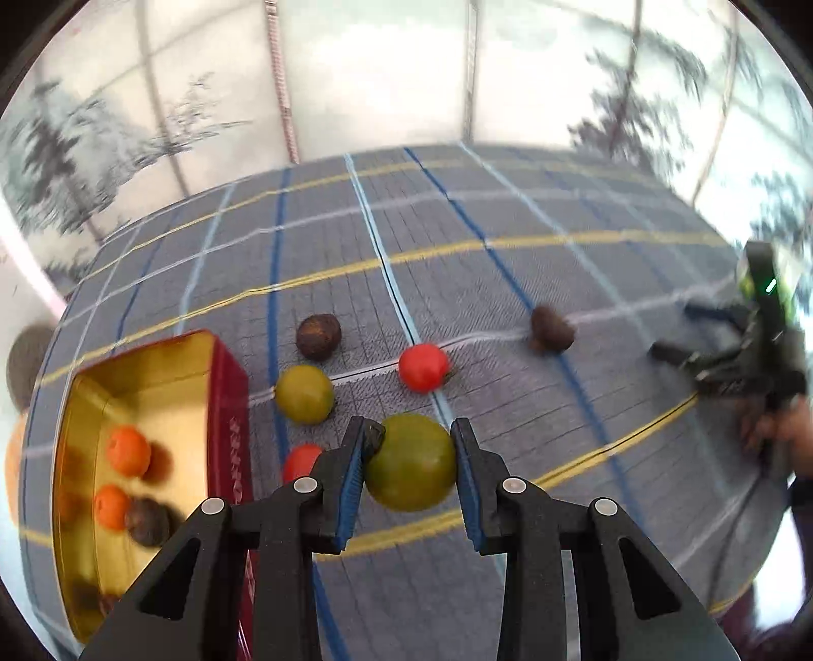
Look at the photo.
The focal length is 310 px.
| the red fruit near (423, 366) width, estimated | 0.03 m |
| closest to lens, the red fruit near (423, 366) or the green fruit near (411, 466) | the green fruit |
